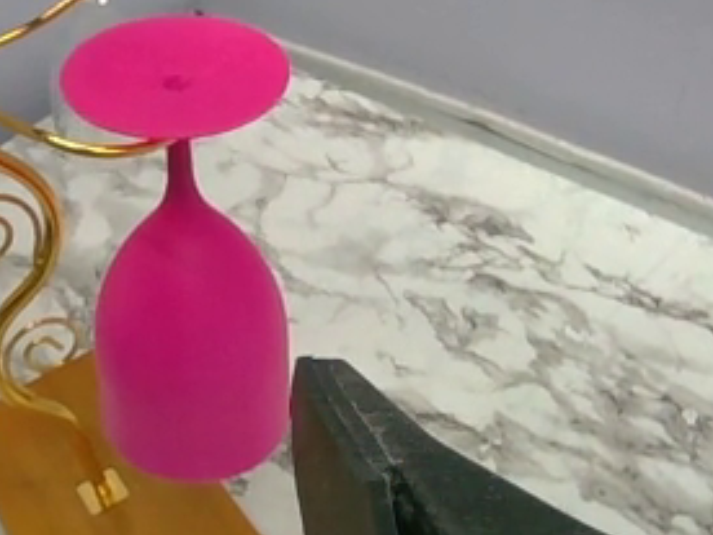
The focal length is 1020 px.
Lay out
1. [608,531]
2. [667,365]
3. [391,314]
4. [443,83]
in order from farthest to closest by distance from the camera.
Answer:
[443,83] → [391,314] → [667,365] → [608,531]

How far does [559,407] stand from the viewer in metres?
0.64

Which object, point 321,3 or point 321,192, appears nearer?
point 321,192

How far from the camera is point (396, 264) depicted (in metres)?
0.73

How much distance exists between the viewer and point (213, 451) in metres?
0.40

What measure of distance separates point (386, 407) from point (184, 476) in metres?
0.30

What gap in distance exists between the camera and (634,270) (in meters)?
0.72

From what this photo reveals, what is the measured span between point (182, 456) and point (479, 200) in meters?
0.43

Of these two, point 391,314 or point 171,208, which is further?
point 391,314

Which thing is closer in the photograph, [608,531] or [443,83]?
[608,531]

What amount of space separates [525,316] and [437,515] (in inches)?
23.93

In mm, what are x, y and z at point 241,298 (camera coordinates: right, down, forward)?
(-43, 11, 374)

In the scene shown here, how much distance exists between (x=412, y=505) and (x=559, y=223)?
0.68 m

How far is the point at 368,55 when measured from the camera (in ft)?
3.01

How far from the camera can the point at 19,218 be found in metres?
0.80

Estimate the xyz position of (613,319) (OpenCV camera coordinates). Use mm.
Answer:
(161, 33, 685)

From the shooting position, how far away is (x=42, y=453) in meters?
0.60

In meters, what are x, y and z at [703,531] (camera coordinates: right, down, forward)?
(0.179, 0.138, 0.571)

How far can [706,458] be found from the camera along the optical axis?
605 mm

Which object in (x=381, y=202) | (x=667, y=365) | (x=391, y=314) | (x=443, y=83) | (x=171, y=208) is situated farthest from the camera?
(x=443, y=83)

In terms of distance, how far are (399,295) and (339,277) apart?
45 mm

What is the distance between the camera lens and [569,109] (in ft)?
2.64

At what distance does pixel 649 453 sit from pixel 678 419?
0.03 m
